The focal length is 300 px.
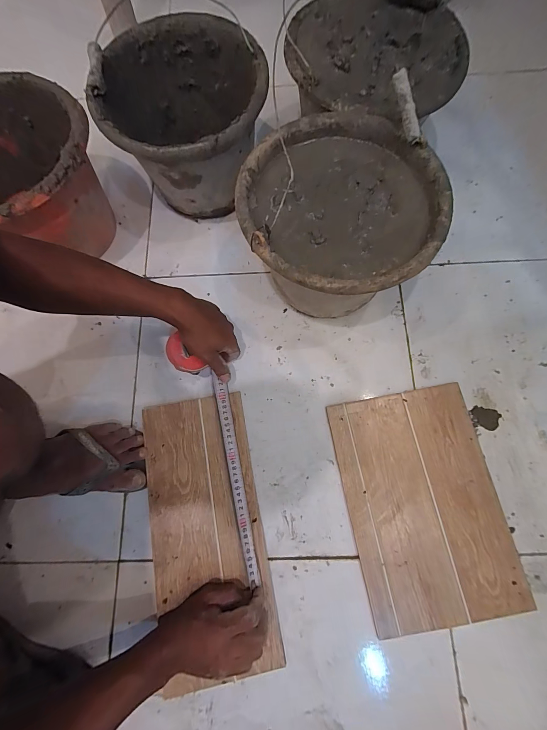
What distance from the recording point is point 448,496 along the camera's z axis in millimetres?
461

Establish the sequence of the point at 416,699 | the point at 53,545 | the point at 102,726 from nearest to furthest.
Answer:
1. the point at 102,726
2. the point at 416,699
3. the point at 53,545

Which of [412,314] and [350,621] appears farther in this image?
[412,314]

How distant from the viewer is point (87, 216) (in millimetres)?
525

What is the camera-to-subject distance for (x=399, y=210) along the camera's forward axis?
412mm

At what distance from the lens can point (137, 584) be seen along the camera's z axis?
18.06 inches

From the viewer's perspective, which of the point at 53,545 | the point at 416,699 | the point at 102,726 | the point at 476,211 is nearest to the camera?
the point at 102,726

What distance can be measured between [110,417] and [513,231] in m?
0.847

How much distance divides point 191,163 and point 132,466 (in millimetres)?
487

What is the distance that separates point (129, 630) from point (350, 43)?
3.165 ft

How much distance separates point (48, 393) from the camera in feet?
1.747

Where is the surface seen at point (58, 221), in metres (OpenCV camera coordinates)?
(-0.354, -0.236, 0.488)

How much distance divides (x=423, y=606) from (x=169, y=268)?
70.6 centimetres

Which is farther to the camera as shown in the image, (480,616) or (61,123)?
(61,123)

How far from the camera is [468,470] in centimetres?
47.3

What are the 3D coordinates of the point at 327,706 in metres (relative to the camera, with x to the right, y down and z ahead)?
(0.074, 0.470, 0.409)

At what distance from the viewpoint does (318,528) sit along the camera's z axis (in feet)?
1.533

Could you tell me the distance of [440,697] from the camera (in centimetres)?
41.2

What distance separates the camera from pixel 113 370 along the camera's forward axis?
545 millimetres

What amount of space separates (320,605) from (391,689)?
0.460ft

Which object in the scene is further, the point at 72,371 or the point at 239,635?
the point at 72,371

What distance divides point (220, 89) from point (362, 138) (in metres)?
0.323

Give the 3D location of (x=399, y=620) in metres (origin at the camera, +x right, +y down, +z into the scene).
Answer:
(0.181, 0.367, 0.426)
